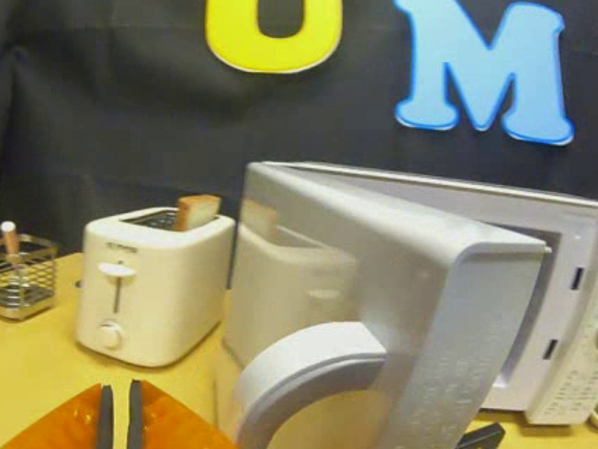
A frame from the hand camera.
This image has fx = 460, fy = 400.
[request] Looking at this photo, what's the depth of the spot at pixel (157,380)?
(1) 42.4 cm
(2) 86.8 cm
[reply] (1)
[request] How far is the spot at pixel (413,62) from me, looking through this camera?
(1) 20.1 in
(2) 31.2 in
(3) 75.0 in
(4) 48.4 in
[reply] (2)
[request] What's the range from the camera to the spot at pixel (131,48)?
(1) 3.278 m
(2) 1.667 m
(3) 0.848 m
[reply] (3)
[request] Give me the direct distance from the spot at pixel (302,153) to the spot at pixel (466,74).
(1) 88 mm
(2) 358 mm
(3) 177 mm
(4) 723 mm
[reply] (2)
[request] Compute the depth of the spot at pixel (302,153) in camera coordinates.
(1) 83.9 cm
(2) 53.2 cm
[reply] (1)
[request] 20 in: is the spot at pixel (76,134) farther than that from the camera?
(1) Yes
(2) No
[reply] (1)
